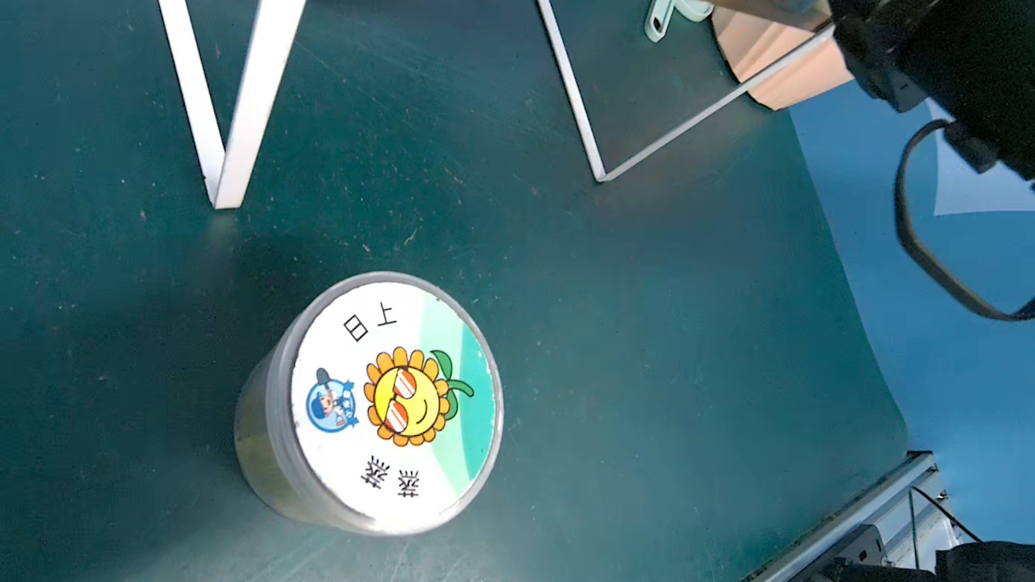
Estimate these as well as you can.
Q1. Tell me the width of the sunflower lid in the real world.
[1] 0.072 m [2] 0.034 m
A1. 1

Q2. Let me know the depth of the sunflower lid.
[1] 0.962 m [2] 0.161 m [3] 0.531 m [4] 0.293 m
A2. 2

